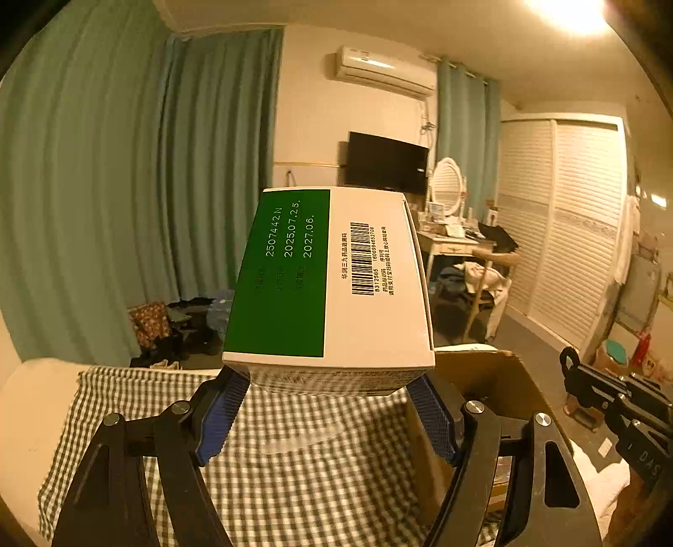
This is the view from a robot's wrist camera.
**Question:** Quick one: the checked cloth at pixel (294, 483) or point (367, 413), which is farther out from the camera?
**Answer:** It's point (367, 413).

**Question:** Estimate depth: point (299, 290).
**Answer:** I'd say 4.0 inches.

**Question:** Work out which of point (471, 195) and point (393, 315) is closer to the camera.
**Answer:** Pretty sure it's point (393, 315).

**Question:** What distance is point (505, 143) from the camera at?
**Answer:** That's 73.7 inches.

